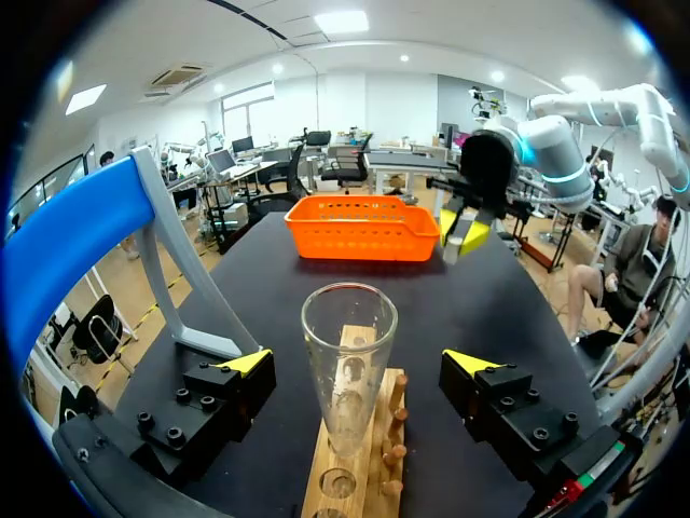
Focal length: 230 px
Q: dist point (384, 452) to point (414, 138) in meters? A rough figure will do. Tell me briefly.
A: Around 5.3m, point to point.
Q: Quick one: depth of point (321, 137) in meters? A rough figure will do. Tell me briefly.
A: About 2.1m from the camera.
Q: How far is it from point (321, 137) over to point (258, 146) in meters? A rough figure will do. Tell me briefly.
A: Roughly 3.8m.
Q: Is it point (384, 452) or point (258, 146) that's farther from the camera? Answer in a sentence.
A: It would be point (258, 146).
Q: How do point (297, 140) and point (395, 242) compare, which is closer to the camera? Tell me briefly.
A: Looks like point (395, 242).
